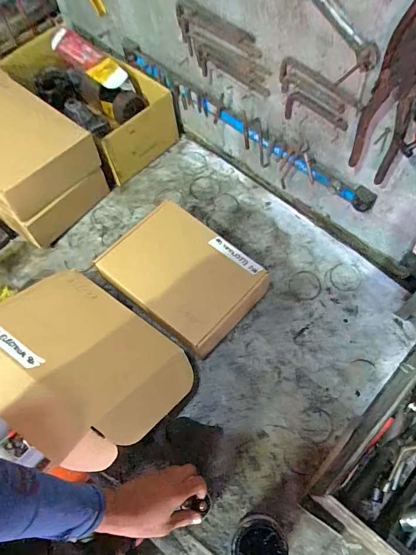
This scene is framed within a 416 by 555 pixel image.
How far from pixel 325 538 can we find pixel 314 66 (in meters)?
0.768

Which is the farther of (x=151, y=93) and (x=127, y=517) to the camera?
(x=151, y=93)

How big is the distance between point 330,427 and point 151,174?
711 mm

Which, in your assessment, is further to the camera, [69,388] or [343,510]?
[69,388]

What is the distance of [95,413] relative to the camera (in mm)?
538

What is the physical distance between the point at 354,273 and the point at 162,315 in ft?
1.379

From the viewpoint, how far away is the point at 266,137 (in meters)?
0.816

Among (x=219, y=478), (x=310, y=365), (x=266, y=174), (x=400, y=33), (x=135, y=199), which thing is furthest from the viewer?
(x=135, y=199)

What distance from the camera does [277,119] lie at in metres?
0.768

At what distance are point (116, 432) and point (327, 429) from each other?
1.228ft

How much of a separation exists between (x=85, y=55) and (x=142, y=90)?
158 mm

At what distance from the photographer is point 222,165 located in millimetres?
987

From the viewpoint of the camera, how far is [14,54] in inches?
41.46

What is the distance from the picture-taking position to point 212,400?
66.7cm

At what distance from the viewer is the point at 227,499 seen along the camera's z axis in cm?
56.8

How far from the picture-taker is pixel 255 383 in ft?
2.215

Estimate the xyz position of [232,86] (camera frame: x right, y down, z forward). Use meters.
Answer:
(0.059, -0.337, 0.816)

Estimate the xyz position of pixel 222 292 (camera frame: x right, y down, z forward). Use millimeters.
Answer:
(31, 41, 691)

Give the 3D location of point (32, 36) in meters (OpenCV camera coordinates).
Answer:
(-0.404, -0.535, 1.134)

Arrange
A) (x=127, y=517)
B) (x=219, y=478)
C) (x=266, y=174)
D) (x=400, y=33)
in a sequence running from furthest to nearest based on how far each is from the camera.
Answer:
1. (x=266, y=174)
2. (x=219, y=478)
3. (x=400, y=33)
4. (x=127, y=517)

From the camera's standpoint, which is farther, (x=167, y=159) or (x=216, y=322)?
(x=167, y=159)

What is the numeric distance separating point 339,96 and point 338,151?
90 mm

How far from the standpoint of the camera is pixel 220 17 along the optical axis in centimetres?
75.9
